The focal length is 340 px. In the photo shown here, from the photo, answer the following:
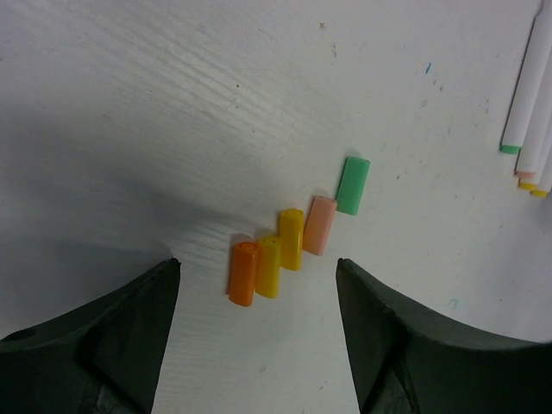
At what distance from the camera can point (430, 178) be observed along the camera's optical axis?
0.223 metres

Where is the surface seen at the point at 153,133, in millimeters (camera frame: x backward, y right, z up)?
(-127, -48, 29)

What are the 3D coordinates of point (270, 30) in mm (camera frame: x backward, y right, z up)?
(-137, -5, 73)

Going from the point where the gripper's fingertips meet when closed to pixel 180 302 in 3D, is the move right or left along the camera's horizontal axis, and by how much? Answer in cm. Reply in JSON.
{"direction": "left", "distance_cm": 3.9}

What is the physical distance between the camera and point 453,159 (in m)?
0.230

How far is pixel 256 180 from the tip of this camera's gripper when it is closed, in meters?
0.039

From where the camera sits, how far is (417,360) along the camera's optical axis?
7.1cm

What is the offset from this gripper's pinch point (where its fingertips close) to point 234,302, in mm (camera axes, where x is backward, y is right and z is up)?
(-18, -15, -21)

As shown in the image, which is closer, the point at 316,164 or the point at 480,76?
the point at 316,164

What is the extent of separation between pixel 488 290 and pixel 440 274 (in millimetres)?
101

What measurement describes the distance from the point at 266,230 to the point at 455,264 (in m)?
0.193

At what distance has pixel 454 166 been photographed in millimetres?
233

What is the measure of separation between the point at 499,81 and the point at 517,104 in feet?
0.089

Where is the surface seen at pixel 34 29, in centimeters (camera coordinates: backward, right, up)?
(-10.0, -7.4, 5.4)

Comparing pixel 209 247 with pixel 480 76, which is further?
pixel 480 76

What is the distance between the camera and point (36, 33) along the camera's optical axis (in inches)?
3.97

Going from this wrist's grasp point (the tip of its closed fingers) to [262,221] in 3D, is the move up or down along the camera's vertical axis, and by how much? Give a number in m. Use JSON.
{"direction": "up", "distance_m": 0.019}

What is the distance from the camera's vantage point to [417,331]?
2.97 inches

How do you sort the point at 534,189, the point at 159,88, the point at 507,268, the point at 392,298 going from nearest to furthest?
the point at 392,298, the point at 159,88, the point at 534,189, the point at 507,268

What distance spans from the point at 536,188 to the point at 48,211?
358 millimetres

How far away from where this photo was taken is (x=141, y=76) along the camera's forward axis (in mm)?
118

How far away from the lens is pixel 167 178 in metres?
0.135

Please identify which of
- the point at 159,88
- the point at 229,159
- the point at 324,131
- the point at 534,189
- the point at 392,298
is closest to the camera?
the point at 392,298

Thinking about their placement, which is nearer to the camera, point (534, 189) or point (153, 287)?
point (153, 287)

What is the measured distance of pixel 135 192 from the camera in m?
0.131

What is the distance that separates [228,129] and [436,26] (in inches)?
5.20
